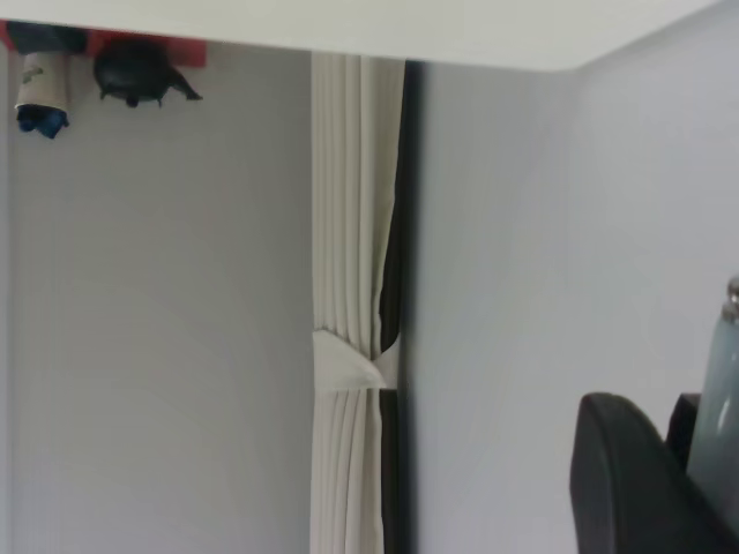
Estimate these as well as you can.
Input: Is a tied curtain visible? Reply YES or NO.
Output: YES
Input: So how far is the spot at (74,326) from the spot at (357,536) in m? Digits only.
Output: 0.69
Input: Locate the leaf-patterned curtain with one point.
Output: not in view
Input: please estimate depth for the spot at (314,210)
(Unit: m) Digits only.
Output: 1.28
